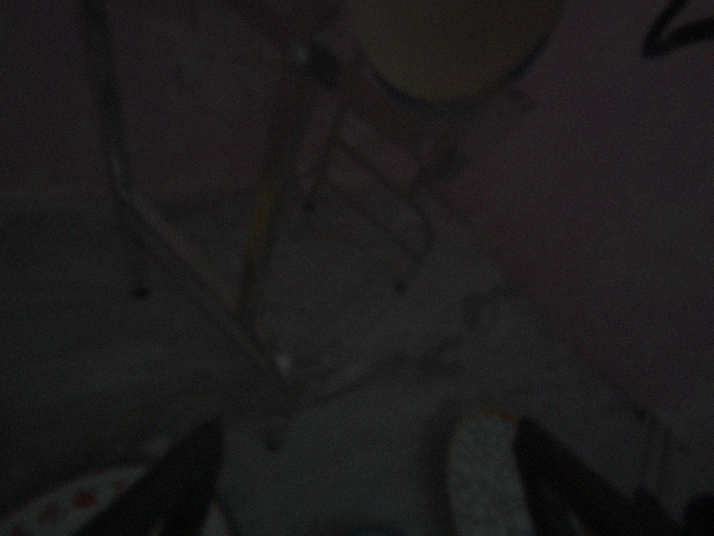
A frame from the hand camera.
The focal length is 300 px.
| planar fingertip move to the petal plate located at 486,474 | right 15.6 centimetres; down 31.5 centimetres |
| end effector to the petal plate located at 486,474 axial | 17.0 centimetres |
